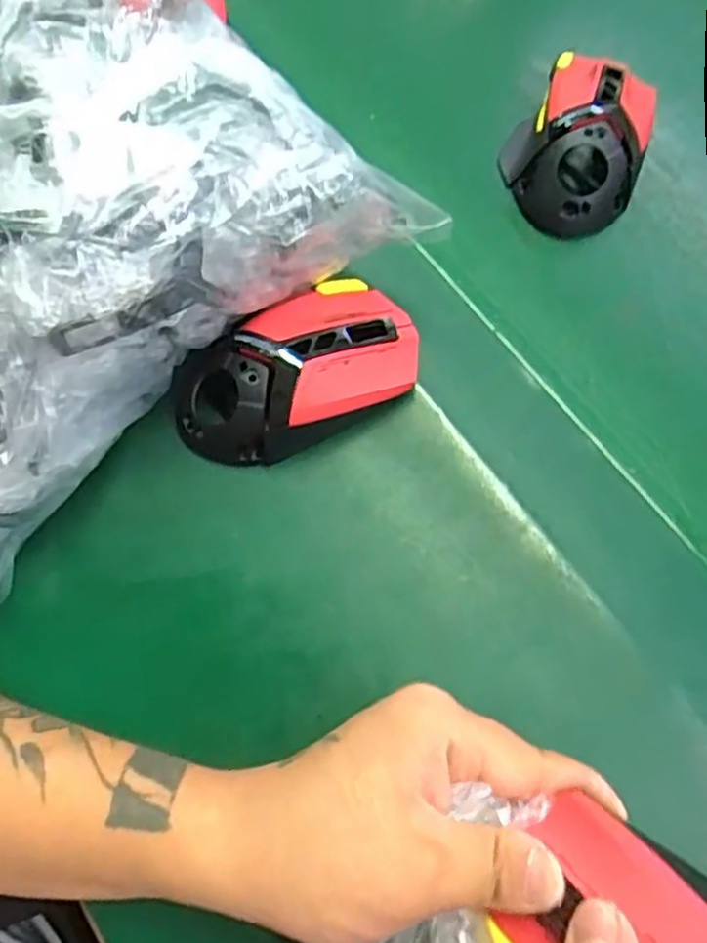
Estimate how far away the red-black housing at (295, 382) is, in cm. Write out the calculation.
Endpoints: (178, 433), (409, 316)
Real span ≈ 12.5 cm
Apparent span = sqrt((409 - 178)^2 + (433 - 316)^2) = 259 px
Focal length ≈ 730 px
Distance from the camera = focal length * real span / apparent span = 730 * 12.5 / 259 = 35.2 cm
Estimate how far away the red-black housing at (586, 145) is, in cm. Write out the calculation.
Endpoints: (629, 70), (534, 228)
Real span ≈ 10.3 cm
Apparent span = sqrt((629 - 534)^2 + (228 - 70)^2) = 184 px
Distance from the camera = focal length * real span / apparent span = 730 * 10.3 / 184 = 40.9 cm
